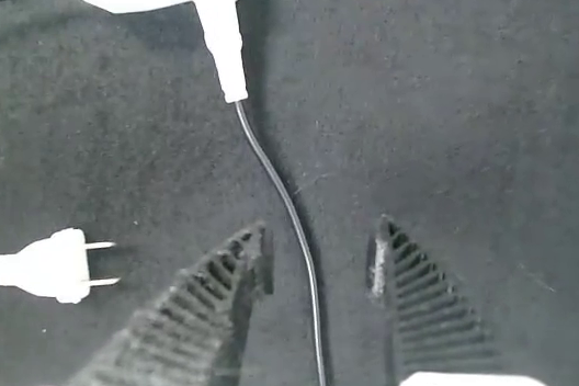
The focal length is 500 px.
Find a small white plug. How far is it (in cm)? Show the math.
Position in the image: (49, 269)
Opposite edges: (36, 241), (54, 297)
Span in the image = √((54 - 36)² + (297 - 241)²) = 59 px
Real span ≈ 2.1 cm
Depth = focal length · real span / span in the image = 500 · 2.1 / 59 = 17.8 cm
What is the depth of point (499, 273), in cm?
17.6
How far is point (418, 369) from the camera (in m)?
0.08
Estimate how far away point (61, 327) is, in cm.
17.8
